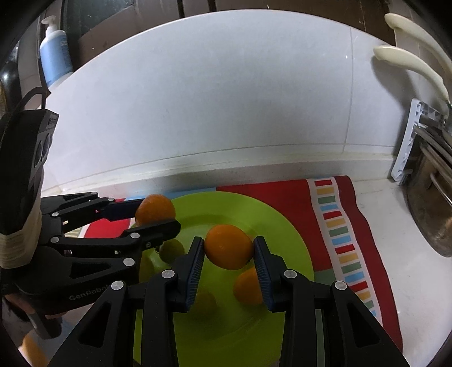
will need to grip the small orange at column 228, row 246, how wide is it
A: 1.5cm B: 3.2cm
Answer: B
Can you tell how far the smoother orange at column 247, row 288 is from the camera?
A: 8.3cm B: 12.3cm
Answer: B
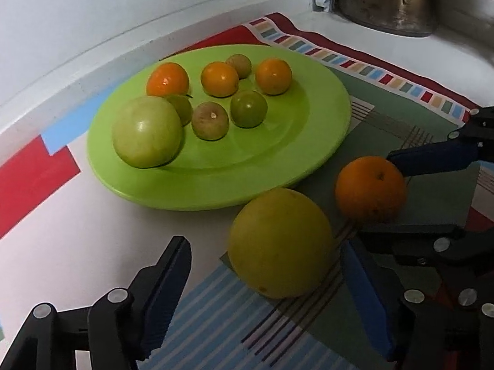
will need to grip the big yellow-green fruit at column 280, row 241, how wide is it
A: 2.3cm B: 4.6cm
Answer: B
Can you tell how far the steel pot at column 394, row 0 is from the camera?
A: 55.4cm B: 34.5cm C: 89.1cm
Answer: B
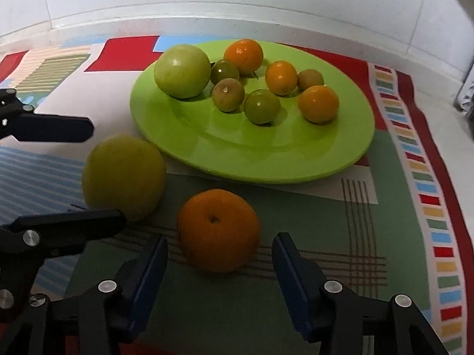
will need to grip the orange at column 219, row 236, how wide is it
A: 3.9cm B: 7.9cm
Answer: A
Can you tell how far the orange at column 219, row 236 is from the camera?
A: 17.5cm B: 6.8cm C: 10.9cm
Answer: C
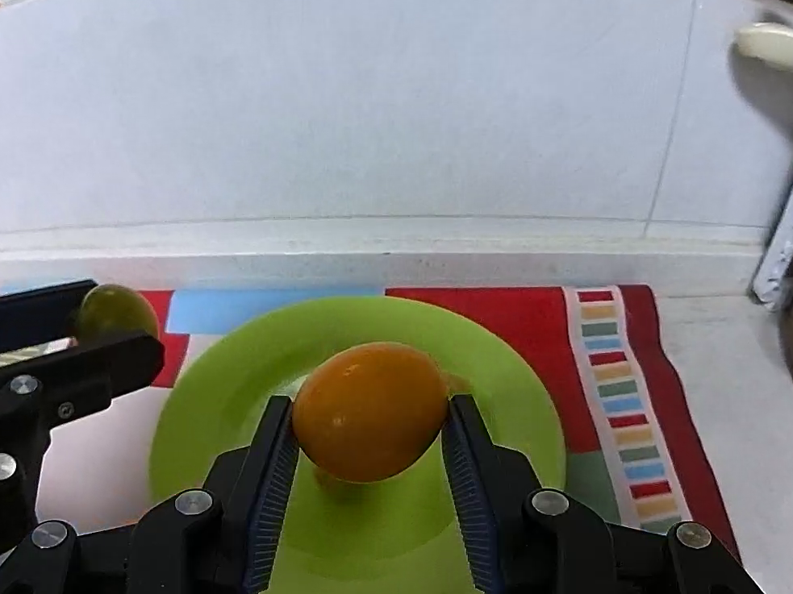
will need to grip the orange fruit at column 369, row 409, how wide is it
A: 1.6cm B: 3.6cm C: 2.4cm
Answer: B
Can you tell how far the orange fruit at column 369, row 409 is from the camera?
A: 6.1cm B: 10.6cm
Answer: B
